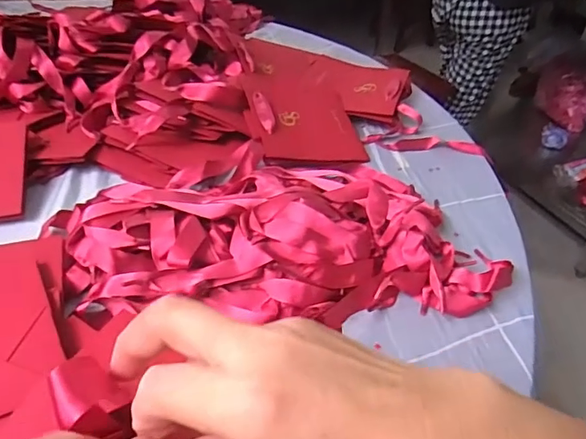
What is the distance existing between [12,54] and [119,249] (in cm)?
37.2

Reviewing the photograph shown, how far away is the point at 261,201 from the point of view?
452 mm

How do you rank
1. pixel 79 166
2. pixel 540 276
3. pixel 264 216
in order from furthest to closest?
pixel 540 276, pixel 79 166, pixel 264 216

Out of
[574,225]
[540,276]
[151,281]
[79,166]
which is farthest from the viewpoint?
[540,276]

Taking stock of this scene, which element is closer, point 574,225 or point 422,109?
point 422,109

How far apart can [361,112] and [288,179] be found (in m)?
0.196

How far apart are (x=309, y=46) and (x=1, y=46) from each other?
52.7 centimetres

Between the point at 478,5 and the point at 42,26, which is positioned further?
the point at 478,5

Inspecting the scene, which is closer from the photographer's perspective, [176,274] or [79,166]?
[176,274]

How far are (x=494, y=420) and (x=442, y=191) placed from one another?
0.426 meters

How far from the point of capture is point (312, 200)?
0.446 m

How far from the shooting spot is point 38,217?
0.511m

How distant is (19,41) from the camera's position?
2.061 feet

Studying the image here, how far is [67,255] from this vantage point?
16.96 inches

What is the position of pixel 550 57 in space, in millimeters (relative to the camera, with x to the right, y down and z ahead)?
(1083, -678, 2103)

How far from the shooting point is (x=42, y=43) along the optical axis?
0.648 m

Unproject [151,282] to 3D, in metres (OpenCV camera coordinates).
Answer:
(-0.116, 0.052, 0.397)

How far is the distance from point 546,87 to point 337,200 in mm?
2075

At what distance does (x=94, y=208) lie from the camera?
1.462 feet

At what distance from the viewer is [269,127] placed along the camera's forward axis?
22.46 inches

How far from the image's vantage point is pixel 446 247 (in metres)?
0.447

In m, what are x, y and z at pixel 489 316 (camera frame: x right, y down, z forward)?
(0.168, 0.084, 0.410)

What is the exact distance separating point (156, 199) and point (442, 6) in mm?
1402
